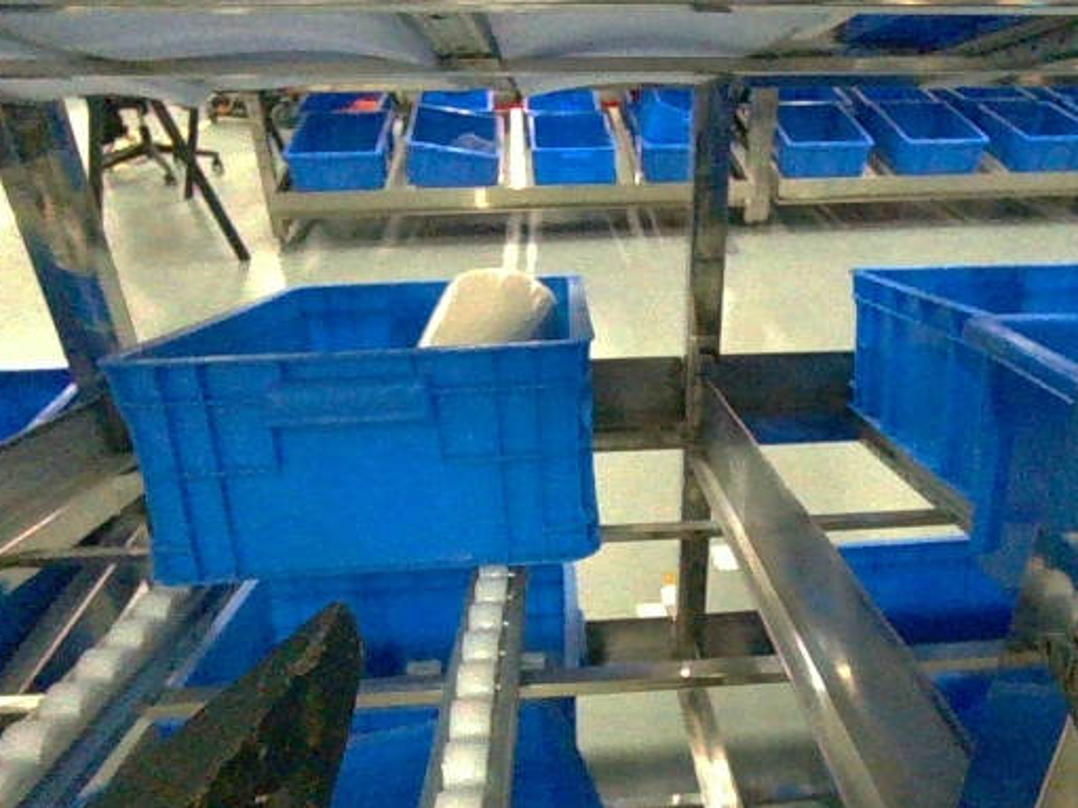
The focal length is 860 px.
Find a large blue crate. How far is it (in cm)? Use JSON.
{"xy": [311, 444], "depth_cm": 56.2}
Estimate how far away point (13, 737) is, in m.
0.45
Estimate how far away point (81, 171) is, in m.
0.87
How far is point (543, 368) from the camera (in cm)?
54.8
